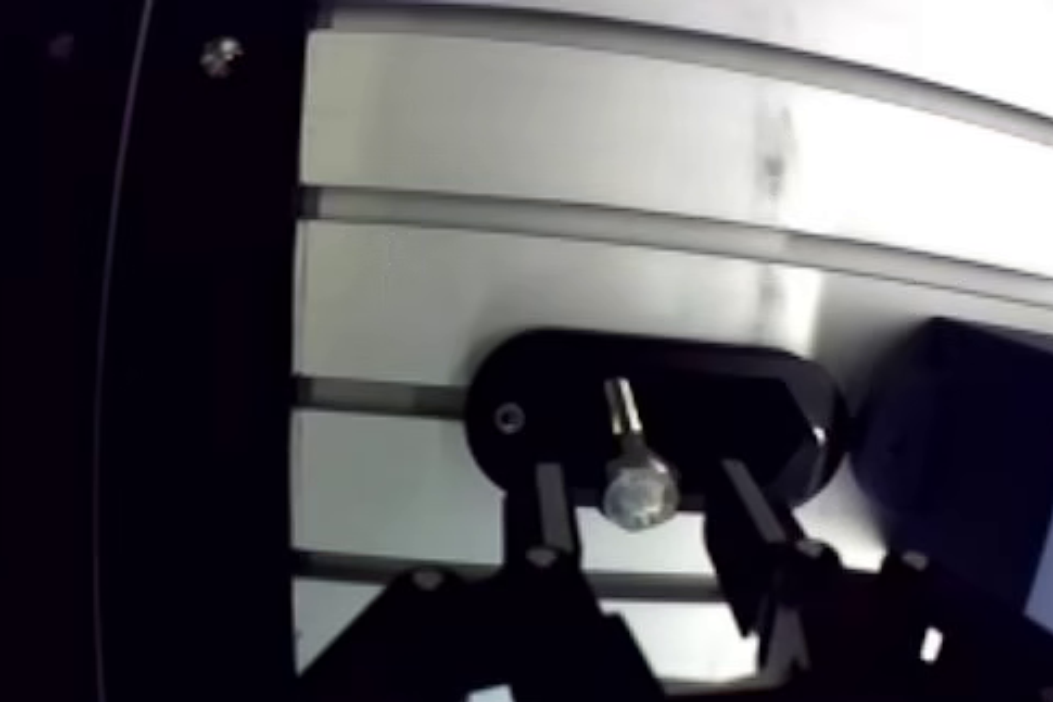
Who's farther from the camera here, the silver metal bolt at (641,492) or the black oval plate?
the black oval plate
